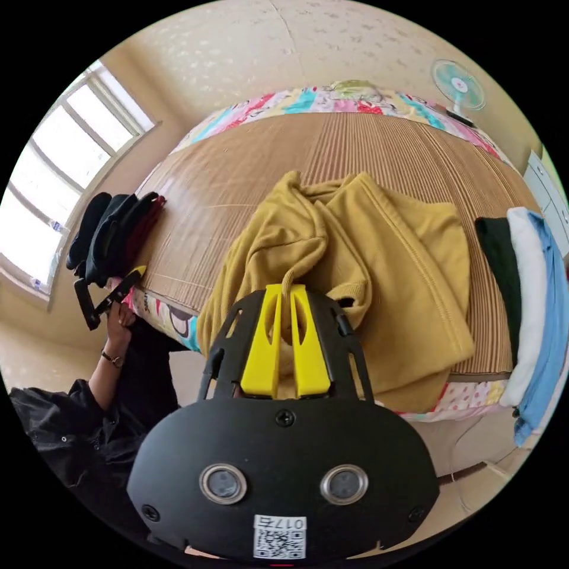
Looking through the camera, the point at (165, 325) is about 34.2 cm away.
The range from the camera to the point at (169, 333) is 33.5 cm.
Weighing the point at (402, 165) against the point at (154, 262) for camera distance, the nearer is the point at (402, 165).
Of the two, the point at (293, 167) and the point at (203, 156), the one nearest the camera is the point at (293, 167).
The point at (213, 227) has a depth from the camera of 37.1 cm.
